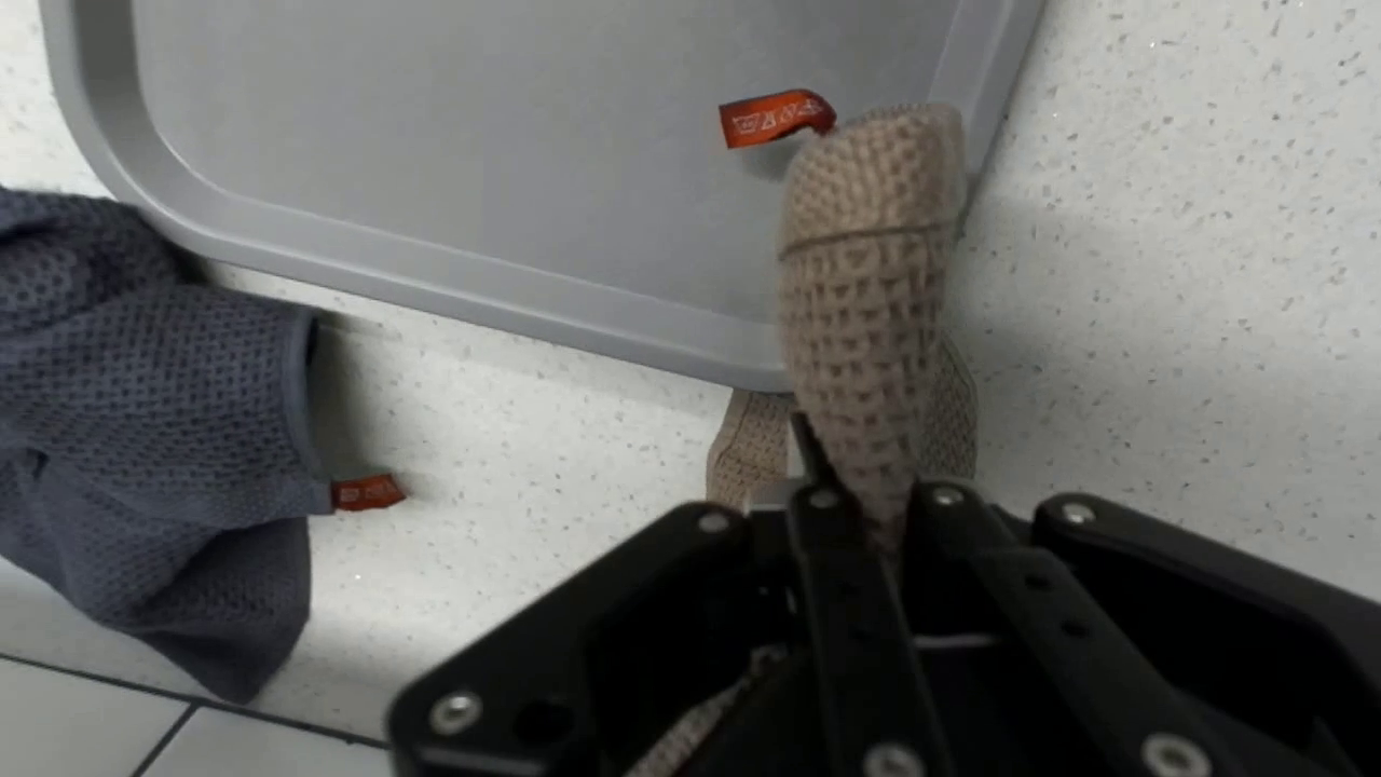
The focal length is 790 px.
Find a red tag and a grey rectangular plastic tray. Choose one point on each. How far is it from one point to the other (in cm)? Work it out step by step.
Red tag: at (760, 120), depth ≈ 24.2 cm
Grey rectangular plastic tray: at (453, 158), depth ≈ 27.6 cm
Difference across the image ≈ 10.5 cm
Depth difference = 27.6 − 24.2 = 3.4 cm
Distance = √(difference across the image² + depth difference²) = √(10.5² + 3.4²) = 11.0 cm
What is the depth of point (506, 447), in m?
0.328
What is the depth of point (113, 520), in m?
0.305
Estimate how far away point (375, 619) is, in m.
0.377
